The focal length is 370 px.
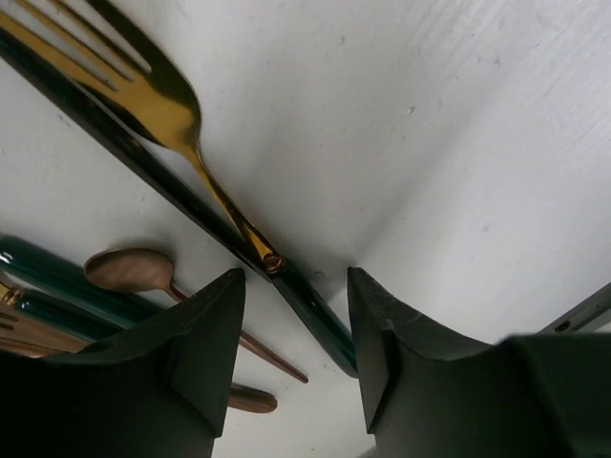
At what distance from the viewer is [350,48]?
0.320 feet

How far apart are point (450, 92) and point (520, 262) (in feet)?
0.265

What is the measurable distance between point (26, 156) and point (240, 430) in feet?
0.634

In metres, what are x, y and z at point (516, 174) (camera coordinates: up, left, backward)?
(0.020, -0.069, -0.123)

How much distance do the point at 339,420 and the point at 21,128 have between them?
21.3cm

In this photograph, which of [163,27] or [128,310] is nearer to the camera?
[163,27]

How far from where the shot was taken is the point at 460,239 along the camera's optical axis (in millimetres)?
140

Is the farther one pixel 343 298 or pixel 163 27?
pixel 343 298

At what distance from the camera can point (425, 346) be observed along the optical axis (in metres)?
0.070

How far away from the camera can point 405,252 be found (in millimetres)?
143

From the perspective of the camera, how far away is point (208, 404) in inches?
3.78

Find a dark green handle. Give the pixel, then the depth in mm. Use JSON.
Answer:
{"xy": [321, 319], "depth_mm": 156}

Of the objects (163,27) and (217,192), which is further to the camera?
(217,192)

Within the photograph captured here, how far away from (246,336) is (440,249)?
92 mm

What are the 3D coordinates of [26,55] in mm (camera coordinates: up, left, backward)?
(45, 72, -94)

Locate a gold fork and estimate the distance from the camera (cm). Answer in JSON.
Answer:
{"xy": [154, 94], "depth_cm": 10.3}

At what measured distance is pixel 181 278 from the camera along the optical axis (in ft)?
0.481

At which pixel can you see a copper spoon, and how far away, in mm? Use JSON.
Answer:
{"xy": [128, 269], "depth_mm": 134}

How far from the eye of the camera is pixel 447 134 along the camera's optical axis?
0.372ft

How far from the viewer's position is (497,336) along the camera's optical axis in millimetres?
179
